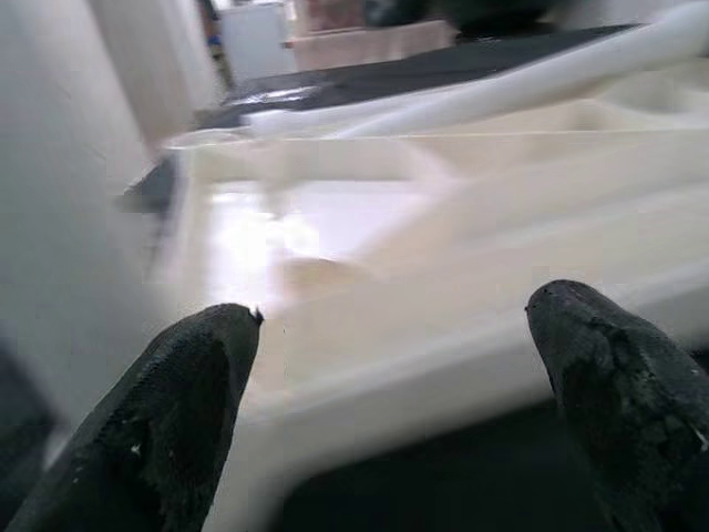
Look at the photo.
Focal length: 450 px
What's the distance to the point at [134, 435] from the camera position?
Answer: 0.061 metres.
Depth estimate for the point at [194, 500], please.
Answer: 0.070 metres.
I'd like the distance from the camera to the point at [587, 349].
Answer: 0.077 metres.
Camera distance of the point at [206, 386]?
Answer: 0.075 metres.
